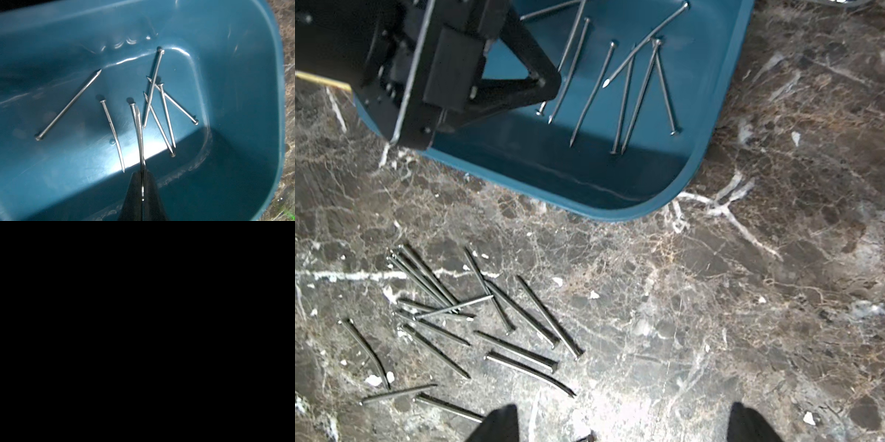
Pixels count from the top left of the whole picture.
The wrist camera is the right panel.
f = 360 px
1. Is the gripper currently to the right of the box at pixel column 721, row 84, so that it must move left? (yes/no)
No
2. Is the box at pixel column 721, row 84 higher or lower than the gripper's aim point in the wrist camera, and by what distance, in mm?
64 up
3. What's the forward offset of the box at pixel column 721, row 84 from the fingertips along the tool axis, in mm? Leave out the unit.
118
